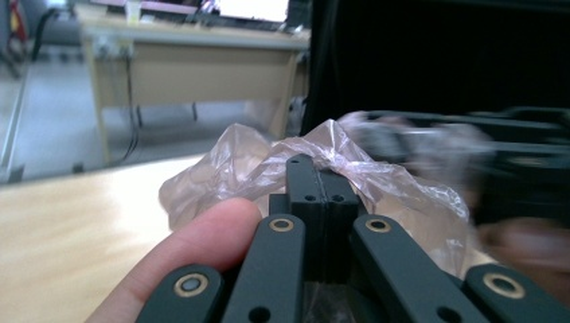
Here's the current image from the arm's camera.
| the desk at (195, 61) distance from viewpoint (centimeters) | 161.3 |
| closest to lens, pixel (166, 124) or pixel (167, 228) | pixel (167, 228) |
| Euclidean pixel (174, 78)–the desk at (195, 61) (centimeters) | 15.3 |
| est. distance pixel (319, 234) to pixel (363, 294) (centimeters) | 1.9 |
| pixel (363, 294) depth from viewpoint (centimeters) | 7.1 |
